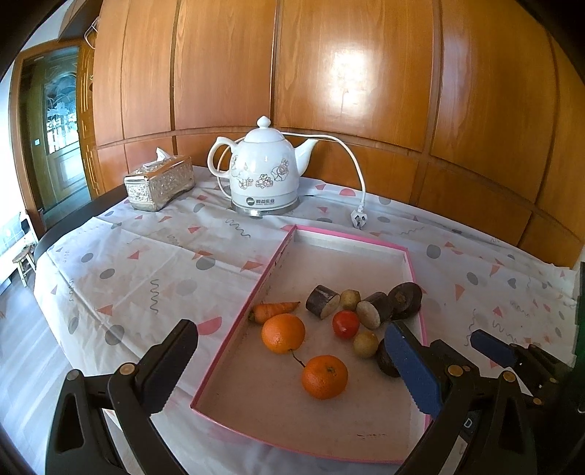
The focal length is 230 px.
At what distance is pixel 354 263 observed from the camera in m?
0.325

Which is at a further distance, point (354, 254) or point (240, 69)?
point (240, 69)

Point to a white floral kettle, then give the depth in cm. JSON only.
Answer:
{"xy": [264, 171], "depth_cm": 39.4}

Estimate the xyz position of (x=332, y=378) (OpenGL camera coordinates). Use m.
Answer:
(0.033, -0.096, -0.153)

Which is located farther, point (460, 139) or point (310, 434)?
point (460, 139)

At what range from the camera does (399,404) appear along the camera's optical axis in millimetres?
155

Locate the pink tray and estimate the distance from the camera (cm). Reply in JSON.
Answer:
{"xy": [234, 351], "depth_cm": 19.7}

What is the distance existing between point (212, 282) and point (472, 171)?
59.6 cm

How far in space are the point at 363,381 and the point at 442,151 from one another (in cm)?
49.8

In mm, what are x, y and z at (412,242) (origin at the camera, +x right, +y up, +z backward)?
(230, 23, -377)

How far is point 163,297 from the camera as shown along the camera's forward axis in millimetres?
255

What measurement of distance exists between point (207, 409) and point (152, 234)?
352mm

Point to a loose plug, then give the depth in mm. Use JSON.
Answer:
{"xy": [357, 220], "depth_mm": 428}

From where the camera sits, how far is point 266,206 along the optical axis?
43.6 cm

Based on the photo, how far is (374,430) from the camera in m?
0.138

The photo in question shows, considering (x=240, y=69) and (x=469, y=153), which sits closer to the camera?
(x=469, y=153)

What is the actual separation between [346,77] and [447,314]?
50.6 cm

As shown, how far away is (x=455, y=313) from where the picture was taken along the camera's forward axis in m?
0.251

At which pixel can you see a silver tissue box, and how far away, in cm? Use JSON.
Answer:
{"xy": [159, 183], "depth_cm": 44.9}

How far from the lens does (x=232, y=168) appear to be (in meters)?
0.414

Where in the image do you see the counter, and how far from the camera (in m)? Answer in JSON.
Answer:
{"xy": [121, 262], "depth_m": 0.305}

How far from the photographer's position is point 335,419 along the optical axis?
15.0cm
